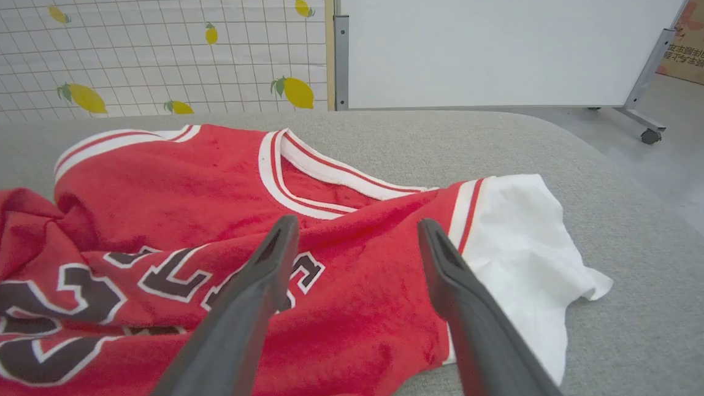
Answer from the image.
Query: How much distance separates the camera from the garment at 198,192?
Result: 20.1 cm
Query: Out of the lemon-patterned wall at 138,51 and the wheeled whiteboard at 506,38, which one is the farther away?
Result: the wheeled whiteboard
Query: Depth to point 321,60, please.
Result: 80.1 cm
Query: How far are the garment at 198,192 and the lemon-patterned wall at 138,51 from each other?
Result: 78.7 cm
Query: How far off is point 573,3 from whoever took this picture?
Result: 90.7 cm
